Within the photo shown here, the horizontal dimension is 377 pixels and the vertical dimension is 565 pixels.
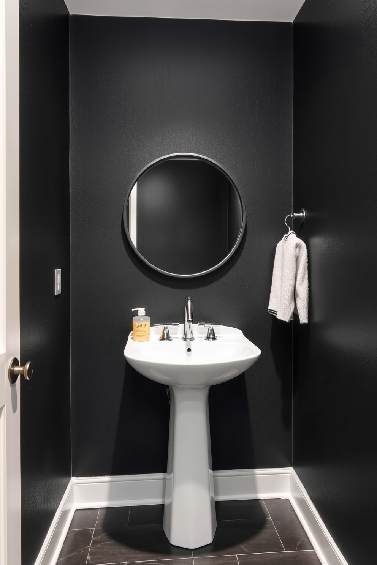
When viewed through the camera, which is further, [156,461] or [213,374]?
[156,461]

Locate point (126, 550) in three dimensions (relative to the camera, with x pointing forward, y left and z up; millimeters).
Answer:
(1679, 257, -1117)

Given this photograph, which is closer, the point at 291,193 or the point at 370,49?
the point at 370,49

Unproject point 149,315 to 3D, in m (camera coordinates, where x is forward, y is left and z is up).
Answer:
(2.00, 0.19, -0.17)

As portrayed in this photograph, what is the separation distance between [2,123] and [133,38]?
1345 mm

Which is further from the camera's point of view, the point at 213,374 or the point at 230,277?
the point at 230,277

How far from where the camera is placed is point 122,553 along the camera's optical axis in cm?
166

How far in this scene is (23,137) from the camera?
1278mm

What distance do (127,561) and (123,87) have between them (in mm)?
2099

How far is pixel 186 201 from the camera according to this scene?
197 centimetres

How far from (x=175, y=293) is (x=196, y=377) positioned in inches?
22.7

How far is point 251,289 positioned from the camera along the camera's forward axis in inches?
79.9

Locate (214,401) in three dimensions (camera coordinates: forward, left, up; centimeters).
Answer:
(204, -13, -60)

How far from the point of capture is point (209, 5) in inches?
73.7

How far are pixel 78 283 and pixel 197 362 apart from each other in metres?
0.82

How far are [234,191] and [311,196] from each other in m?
0.38

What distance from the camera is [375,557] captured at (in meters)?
1.22

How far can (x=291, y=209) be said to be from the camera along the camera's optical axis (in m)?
2.04

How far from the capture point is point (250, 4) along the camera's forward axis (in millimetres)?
1864

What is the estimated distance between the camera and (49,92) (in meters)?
1.60

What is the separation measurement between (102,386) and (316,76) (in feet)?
5.66
